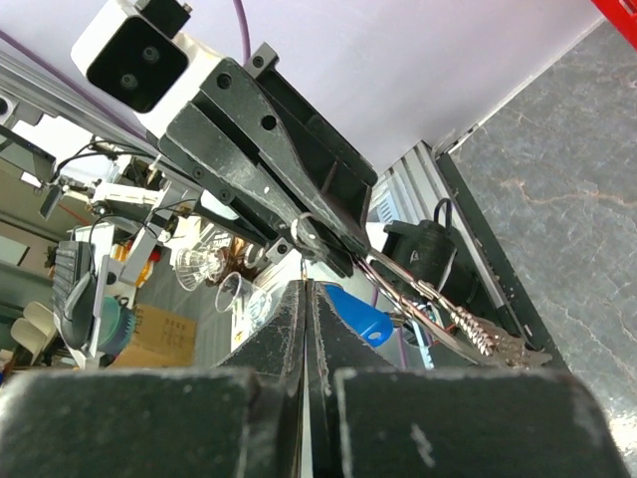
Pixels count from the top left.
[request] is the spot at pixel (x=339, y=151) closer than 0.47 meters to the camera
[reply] yes
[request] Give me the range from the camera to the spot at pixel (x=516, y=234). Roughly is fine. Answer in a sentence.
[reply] The depth of the spot at pixel (x=516, y=234) is 0.55 meters.
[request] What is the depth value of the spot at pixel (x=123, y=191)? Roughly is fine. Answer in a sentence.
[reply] The spot at pixel (x=123, y=191) sits 1.30 meters from the camera.
